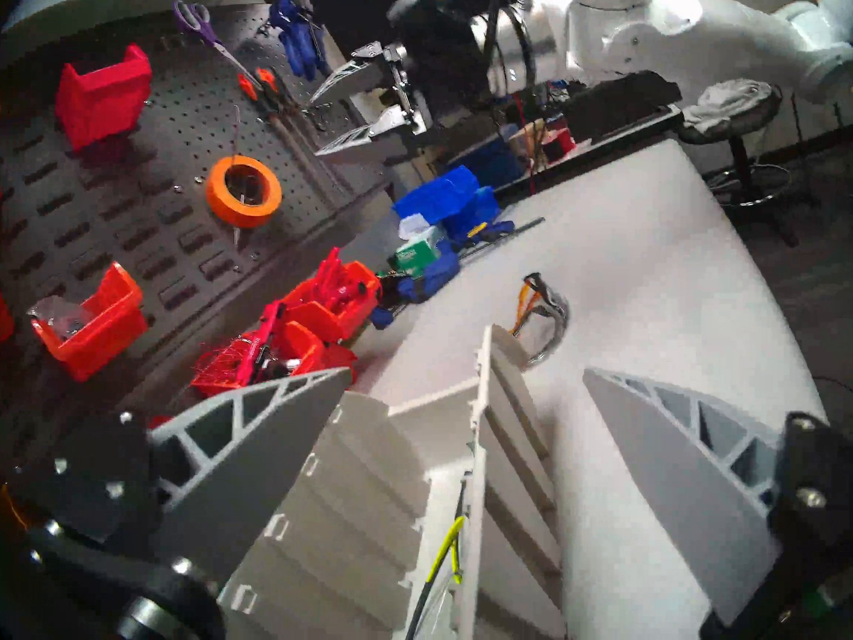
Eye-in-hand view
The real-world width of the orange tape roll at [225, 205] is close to 11.7 centimeters.
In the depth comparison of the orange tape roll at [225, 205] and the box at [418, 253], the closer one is the orange tape roll.
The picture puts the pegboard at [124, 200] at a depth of 41.6 centimeters.
